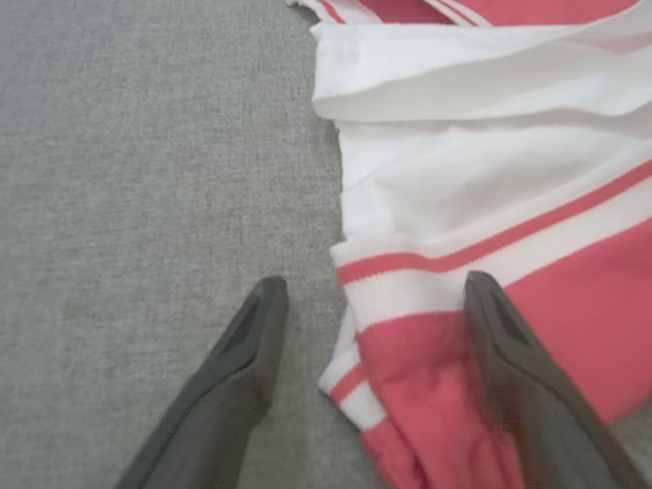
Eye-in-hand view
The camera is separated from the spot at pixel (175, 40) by 0.166 meters.
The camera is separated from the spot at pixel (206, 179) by 0.127 meters.
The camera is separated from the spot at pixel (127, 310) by 0.108 meters.
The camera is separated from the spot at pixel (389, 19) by 0.157 meters.
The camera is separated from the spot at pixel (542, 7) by 0.157 meters.
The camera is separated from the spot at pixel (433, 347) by 0.089 meters.
